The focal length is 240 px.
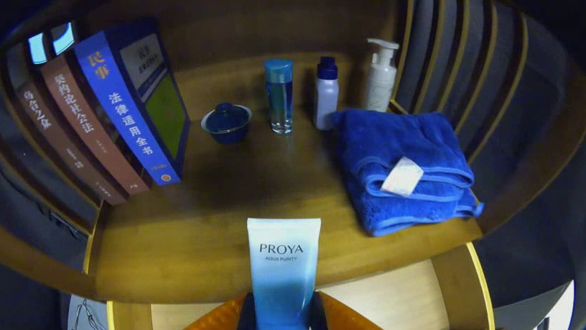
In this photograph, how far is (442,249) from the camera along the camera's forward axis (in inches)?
8.84

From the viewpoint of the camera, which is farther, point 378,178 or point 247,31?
point 247,31

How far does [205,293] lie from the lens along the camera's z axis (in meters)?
0.197

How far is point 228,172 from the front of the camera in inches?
12.66

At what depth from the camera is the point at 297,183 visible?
11.94 inches

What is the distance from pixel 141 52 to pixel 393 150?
32.6 cm

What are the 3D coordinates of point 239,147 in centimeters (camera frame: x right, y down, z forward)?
(-8.2, -3.2, 35.8)

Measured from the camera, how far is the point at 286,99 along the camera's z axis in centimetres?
32.2

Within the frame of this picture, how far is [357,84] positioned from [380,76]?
108mm

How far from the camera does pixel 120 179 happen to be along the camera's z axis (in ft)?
0.860

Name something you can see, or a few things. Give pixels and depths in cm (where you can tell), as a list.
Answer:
- small blue lidded bowl (226, 123): 32.8 cm
- pump bottle (380, 72): 31.0 cm
- white-to-blue cosmetic tube (283, 275): 11.2 cm
- drawer (396, 304): 26.6 cm
- wooden countertop (195, 223): 26.1 cm
- clear blue bottle (279, 94)

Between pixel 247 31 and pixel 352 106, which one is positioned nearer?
pixel 247 31

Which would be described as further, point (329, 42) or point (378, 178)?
point (329, 42)

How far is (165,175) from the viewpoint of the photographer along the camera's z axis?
0.291 m

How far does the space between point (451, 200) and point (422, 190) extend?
49 mm

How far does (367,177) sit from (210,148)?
0.814 feet

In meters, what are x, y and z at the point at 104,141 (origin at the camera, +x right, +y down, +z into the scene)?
(-0.217, -0.045, 0.210)

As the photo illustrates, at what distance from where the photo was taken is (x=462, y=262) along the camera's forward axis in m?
0.237
